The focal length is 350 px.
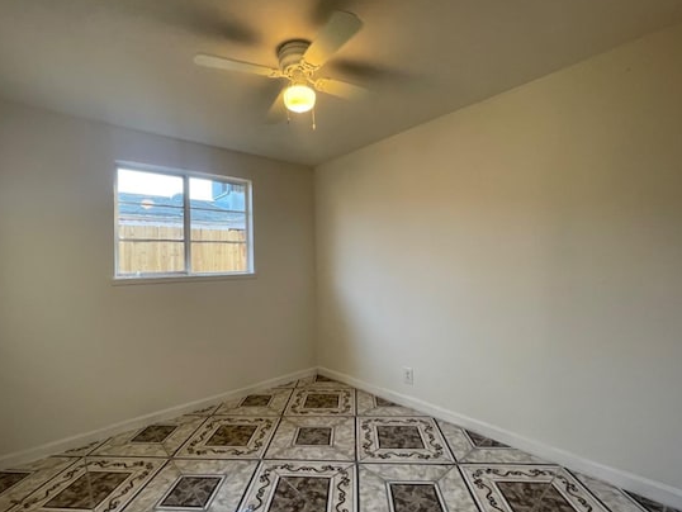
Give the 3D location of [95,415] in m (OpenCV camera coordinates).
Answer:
(-1.76, 1.14, 2.42)

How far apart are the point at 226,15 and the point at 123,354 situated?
238 centimetres

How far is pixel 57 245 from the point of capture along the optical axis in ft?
7.53

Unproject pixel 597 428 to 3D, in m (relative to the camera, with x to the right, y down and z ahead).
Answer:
(1.43, 0.97, 2.00)

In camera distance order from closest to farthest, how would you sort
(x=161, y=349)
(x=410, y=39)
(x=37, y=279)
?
(x=410, y=39), (x=37, y=279), (x=161, y=349)

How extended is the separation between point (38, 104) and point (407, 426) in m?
3.40

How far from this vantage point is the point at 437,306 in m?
2.75

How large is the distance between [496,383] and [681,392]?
921 mm

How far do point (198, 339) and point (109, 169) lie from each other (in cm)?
152

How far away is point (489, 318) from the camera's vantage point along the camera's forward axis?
8.04 feet

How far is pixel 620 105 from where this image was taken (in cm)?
190

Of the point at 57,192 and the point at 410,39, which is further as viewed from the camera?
the point at 57,192

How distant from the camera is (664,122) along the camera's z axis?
178 cm

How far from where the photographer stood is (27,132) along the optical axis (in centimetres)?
220

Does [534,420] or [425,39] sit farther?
[534,420]

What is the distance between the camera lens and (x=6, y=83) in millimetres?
1940

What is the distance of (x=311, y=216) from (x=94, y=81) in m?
2.23

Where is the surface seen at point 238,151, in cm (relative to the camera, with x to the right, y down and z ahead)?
(-97, -99, 324)

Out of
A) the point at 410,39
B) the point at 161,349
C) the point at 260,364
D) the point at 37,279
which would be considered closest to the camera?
the point at 410,39

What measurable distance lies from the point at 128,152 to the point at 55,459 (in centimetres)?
218

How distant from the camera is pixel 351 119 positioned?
8.74ft

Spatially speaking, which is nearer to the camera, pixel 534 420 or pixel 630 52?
pixel 630 52

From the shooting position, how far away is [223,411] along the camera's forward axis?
2924mm
